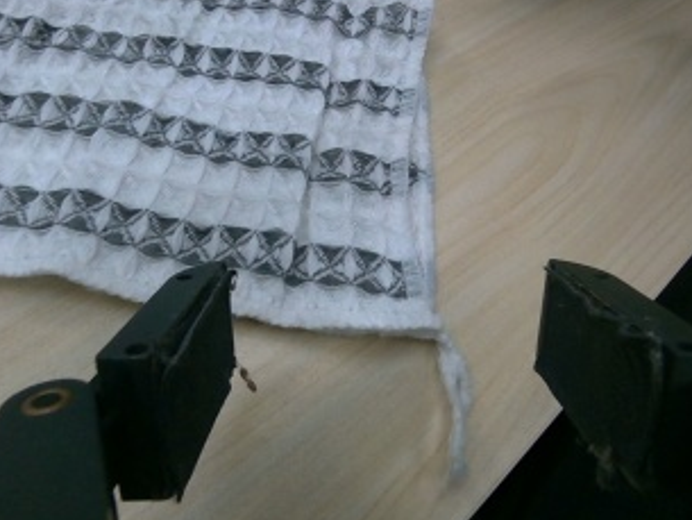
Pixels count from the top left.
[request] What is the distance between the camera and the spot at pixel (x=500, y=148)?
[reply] Maybe 0.170 meters.
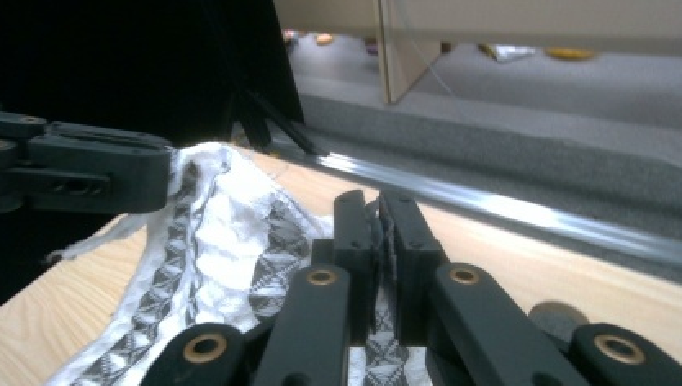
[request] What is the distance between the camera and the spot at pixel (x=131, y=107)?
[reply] Maybe 1.125 meters.
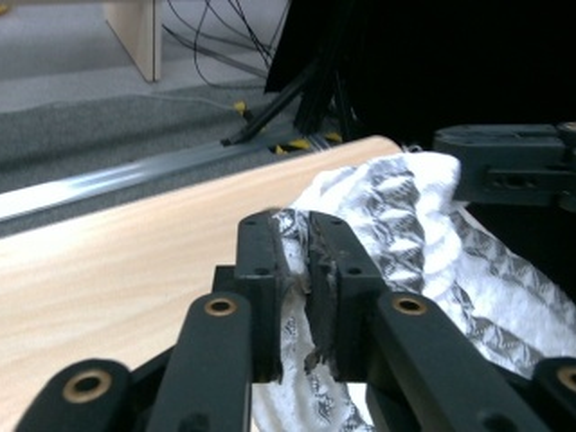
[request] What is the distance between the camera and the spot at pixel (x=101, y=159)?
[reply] Maybe 1.203 meters.
